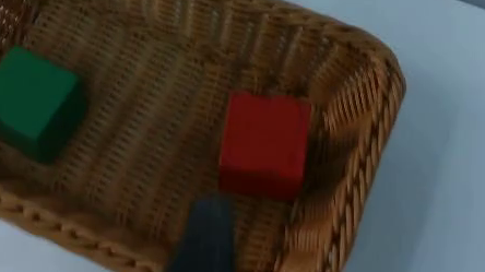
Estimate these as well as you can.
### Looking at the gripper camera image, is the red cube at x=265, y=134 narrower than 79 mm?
Yes.

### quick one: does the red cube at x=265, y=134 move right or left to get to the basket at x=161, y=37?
Left.

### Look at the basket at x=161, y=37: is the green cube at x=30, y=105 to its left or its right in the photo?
Left.

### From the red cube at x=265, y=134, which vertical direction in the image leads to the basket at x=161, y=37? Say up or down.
Up.

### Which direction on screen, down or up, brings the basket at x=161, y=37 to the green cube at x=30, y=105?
Down.

